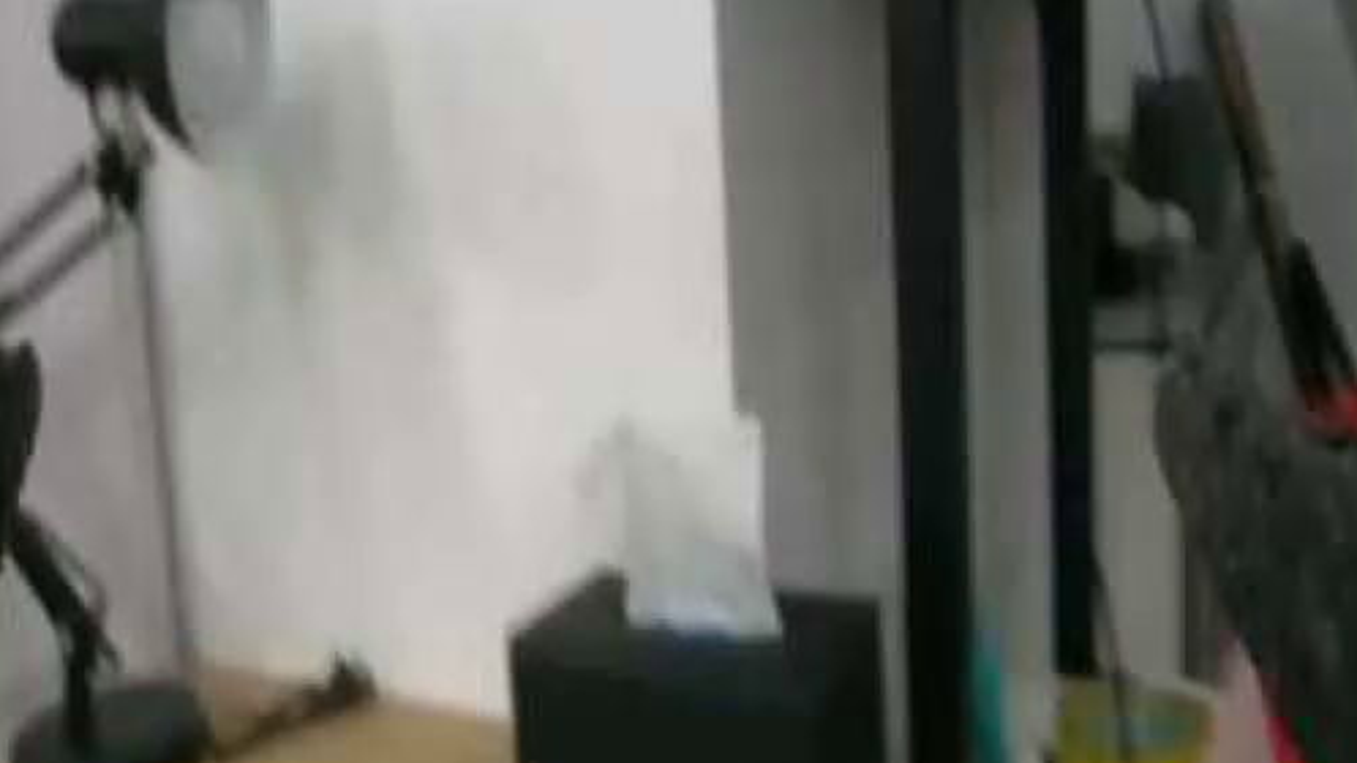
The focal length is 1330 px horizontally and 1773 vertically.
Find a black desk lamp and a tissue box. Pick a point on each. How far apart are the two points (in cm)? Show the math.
Black desk lamp: at (173, 53), depth ≈ 81.9 cm
Tissue box: at (709, 748), depth ≈ 75.7 cm
Gap in the image plane ≈ 44.6 cm
Depth gap = 81.9 - 75.7 = 6.2 cm
Distance = √(gap in the image plane² + depth gap²) = √(44.6² + 6.2²) = 45.0 cm
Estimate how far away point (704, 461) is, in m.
0.78
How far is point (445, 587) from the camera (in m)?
1.01
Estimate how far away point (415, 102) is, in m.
0.96
